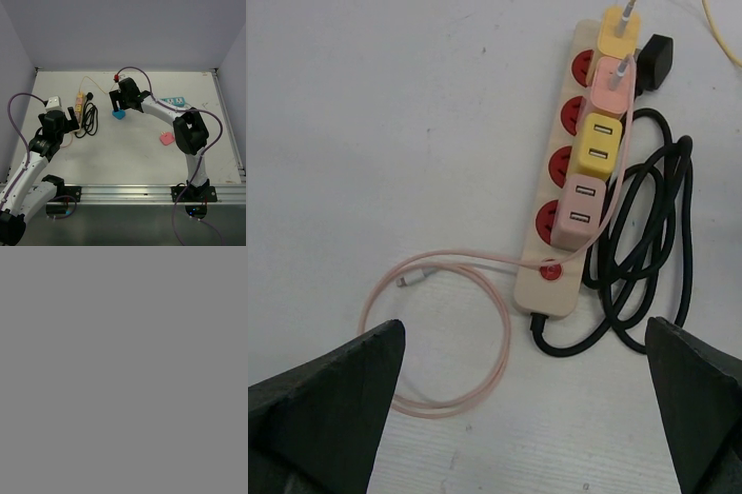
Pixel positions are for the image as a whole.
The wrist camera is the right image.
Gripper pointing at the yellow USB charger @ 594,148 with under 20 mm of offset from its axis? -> no
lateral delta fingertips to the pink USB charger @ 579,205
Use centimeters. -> right: 2.8 cm
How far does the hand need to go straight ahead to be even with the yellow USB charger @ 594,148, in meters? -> roughly 0.146 m
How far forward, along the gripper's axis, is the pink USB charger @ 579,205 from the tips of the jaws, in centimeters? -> roughly 11.1 cm
